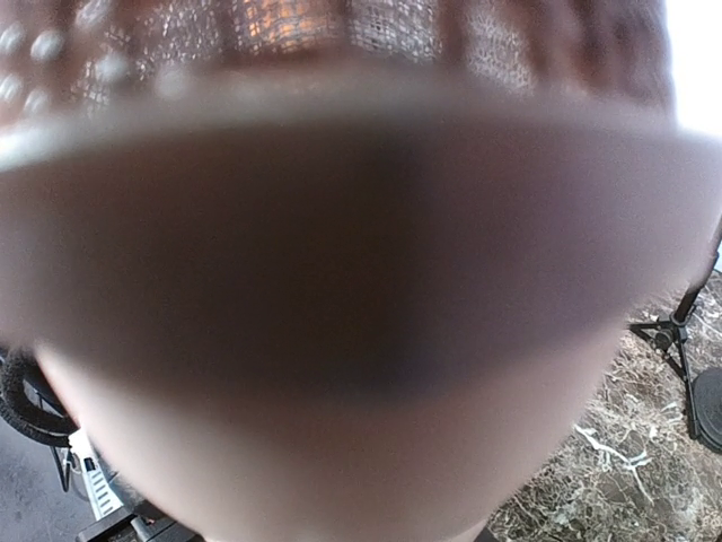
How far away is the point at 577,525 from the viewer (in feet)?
0.825

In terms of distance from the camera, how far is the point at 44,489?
33.8 centimetres

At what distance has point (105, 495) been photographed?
0.335 m

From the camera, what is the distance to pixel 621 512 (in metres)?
0.246

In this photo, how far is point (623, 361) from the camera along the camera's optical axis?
0.358m

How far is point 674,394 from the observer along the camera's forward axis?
30.9 cm

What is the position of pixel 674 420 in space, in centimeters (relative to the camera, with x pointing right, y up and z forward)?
(34.3, -15.7, 28.9)

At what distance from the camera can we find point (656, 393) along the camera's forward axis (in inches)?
12.51

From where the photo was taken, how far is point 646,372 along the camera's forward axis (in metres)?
0.339

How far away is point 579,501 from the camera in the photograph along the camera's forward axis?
267mm
